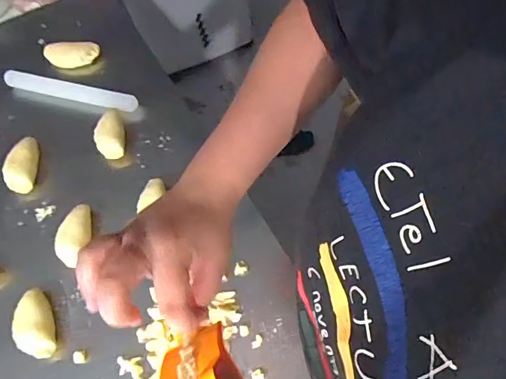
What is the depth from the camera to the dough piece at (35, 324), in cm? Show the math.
Edges: (30, 289), (40, 359)
Real size parallel to the image plane ≈ 8.9 cm
Size in the image = √((40 − 30)² + (359 − 289)²) = 71 px
Focal length ≈ 400 px
Distance = focal length × real size ÷ size in the image = 400 × 8.9 ÷ 71 = 50.1 cm
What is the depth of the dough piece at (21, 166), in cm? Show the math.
Edges: (29, 136), (19, 195)
Real size parallel to the image plane ≈ 8.8 cm
Size in the image = √((29 − 19)² + (195 − 136)²) = 60 px
Distance = focal length × real size ÷ size in the image = 400 × 8.8 ÷ 60 = 58.7 cm
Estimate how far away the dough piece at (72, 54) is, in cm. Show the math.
Edges: (43, 56), (101, 54)
Real size parallel to the image plane ≈ 9.6 cm
Size in the image = √((101 − 43)² + (56 − 54)²) = 58 px
Distance = focal length × real size ÷ size in the image = 400 × 9.6 ÷ 58 = 66.2 cm
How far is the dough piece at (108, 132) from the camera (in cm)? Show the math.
Edges: (109, 110), (112, 161)
Real size parallel to the image plane ≈ 7.9 cm
Size in the image = √((112 − 109)² + (161 − 110)²) = 51 px
Distance = focal length × real size ÷ size in the image = 400 × 7.9 ÷ 51 = 62.0 cm
